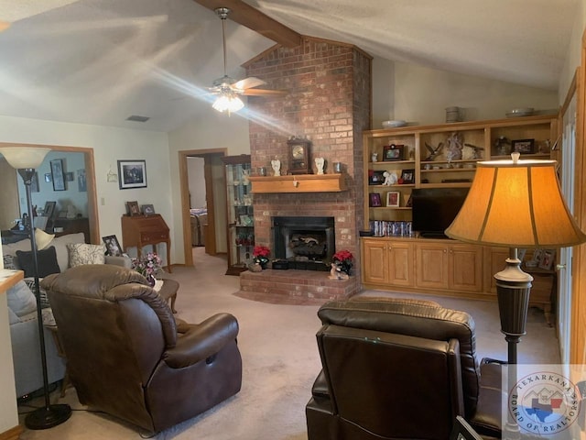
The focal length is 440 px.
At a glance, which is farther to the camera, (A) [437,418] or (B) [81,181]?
(B) [81,181]

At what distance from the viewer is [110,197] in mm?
6770

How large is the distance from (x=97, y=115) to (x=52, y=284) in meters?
4.22

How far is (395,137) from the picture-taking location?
5.83 m

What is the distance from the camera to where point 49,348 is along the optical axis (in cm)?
320

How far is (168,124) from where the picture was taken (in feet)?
24.3

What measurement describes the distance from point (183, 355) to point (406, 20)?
9.04 ft

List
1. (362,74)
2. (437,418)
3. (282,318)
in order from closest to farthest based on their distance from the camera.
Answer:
(437,418) → (282,318) → (362,74)

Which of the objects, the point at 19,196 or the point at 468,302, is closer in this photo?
the point at 468,302

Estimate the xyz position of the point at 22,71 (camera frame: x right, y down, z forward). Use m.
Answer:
(-2.78, -1.53, 4.57)

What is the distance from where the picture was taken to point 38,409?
117 inches

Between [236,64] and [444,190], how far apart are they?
326 centimetres

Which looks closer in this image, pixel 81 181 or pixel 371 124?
pixel 371 124

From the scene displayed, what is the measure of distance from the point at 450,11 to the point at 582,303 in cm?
186

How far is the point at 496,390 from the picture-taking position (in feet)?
6.31

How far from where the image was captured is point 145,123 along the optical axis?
707 centimetres

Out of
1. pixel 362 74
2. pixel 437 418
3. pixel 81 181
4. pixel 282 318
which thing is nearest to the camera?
pixel 437 418

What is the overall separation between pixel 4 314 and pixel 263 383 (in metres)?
1.76

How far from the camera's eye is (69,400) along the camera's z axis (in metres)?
3.15

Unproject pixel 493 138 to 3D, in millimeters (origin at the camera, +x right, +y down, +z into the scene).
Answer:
(2361, -952, 5211)

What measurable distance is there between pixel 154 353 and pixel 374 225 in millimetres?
3870

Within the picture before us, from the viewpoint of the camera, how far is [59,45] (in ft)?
14.1

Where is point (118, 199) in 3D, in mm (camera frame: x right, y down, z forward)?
(-2715, -321, 6906)
